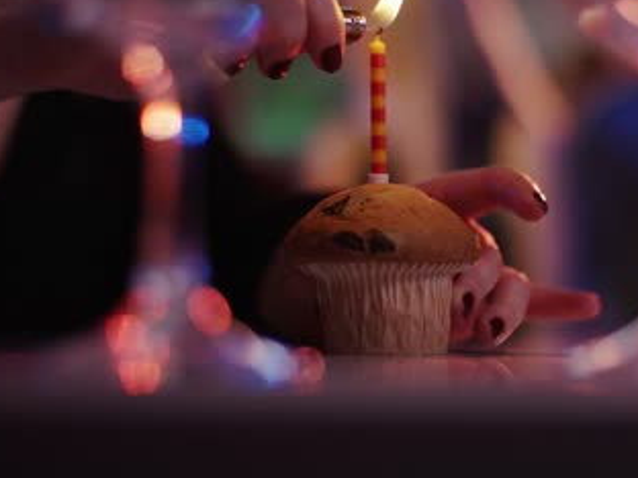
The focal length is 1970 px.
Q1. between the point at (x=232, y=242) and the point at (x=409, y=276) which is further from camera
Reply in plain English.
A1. The point at (x=232, y=242) is the more distant one.

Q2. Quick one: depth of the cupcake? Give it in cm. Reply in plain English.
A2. It's about 70.4 cm away.

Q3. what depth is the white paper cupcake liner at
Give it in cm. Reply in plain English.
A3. The white paper cupcake liner sits about 70.4 cm away.

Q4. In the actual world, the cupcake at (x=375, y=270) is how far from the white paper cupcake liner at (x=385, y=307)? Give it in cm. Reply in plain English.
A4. Just about 1.4 cm.

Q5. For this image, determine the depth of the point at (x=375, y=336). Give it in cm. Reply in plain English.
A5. Somewhere near 70.7 cm.

